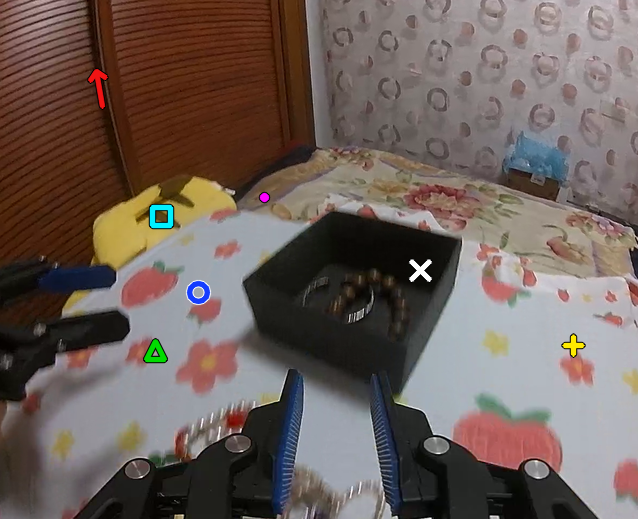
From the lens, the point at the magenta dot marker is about one hundred six centimetres away.
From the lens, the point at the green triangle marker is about twenty-seven centimetres away.
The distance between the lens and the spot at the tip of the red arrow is sixty-five centimetres.
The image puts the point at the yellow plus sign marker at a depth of twenty-one centimetres.
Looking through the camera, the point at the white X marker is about twenty-nine centimetres away.
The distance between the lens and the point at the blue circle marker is thirty-three centimetres.
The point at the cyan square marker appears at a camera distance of sixty-nine centimetres.
